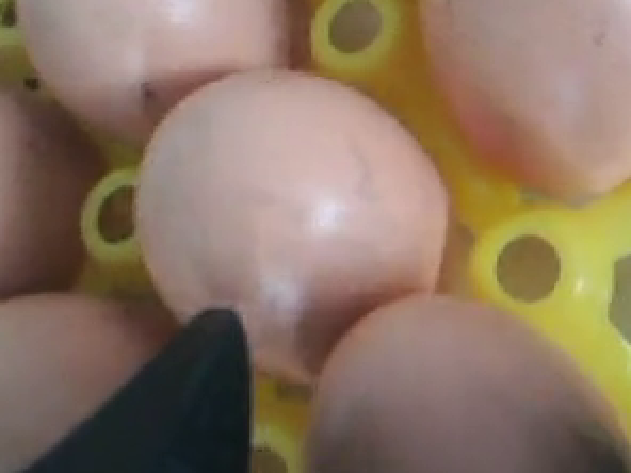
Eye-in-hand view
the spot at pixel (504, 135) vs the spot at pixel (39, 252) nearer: spot at pixel (504, 135)
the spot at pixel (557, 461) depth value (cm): 12.0
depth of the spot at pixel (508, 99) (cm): 14.4
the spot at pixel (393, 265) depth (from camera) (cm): 14.9
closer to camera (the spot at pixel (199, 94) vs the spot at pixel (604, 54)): spot at pixel (604, 54)
